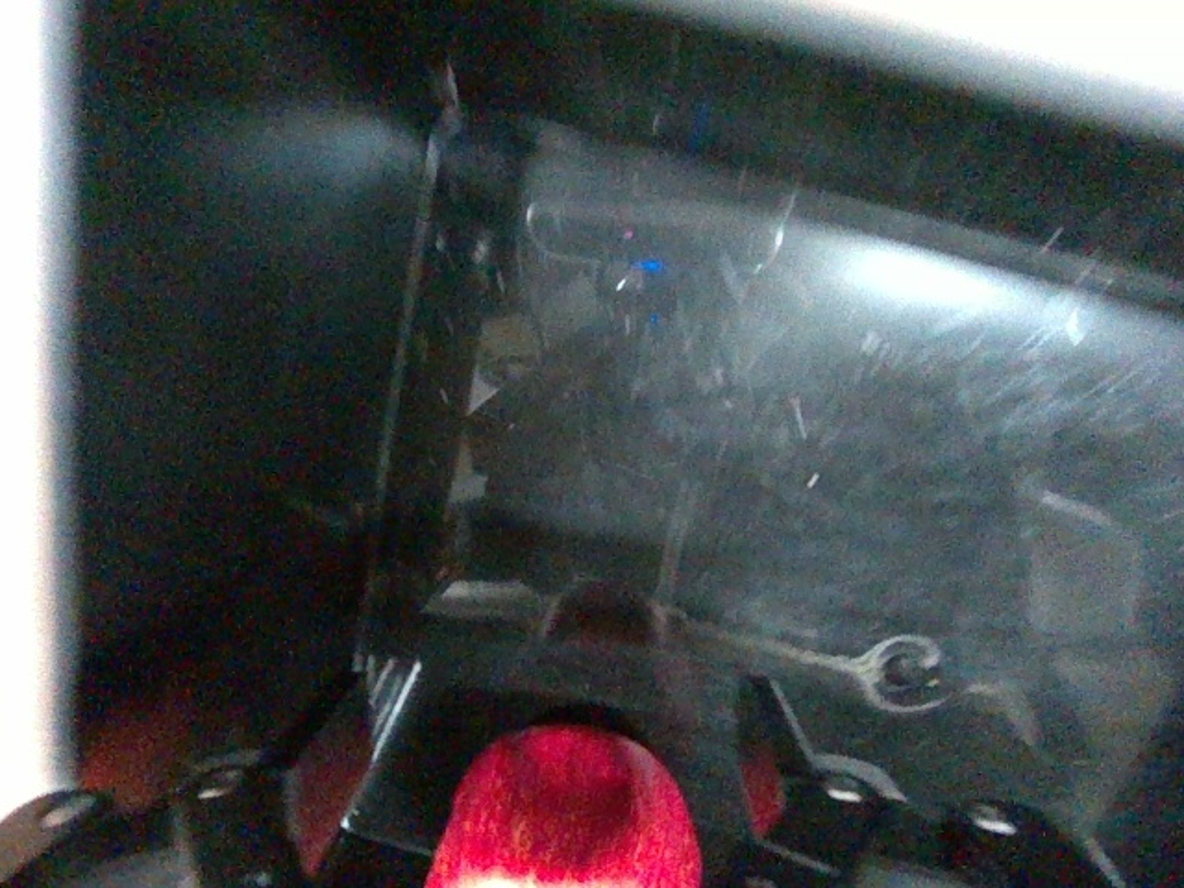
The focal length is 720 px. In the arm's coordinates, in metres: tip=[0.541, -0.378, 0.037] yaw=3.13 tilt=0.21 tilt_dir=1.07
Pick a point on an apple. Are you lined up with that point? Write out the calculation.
Apple: at (574, 816)
Spot straight below the gripper: (574, 635)
Offset right in the image ≈ 0.005 m
Offset up in the image ≈ -0.025 m
Image right, in the arm's axes = (cos(yaw), sin(yaw)) = (cos(3.13), sin(3.13)) = (-1.000, 0.012)
Image up, in the arm's axes = (-sin(yaw), cos(yaw)) = (-0.012, -1.000)
Move = offset right * image right + offset up * image up = 0.005 * (-1.000, 0.012) + (-0.025) * (-0.012, -1.000) = (-0.005, 0.025) m
New position = tip + move = (0.541, -0.378) + (-0.005, 0.025) = (0.536, -0.353) m
Distance to move = sqrt((-0.005)^2 + 0.025^2) = 0.025 m
Lined up (within 0.02 m)? 0.025 >= 0.02, so no
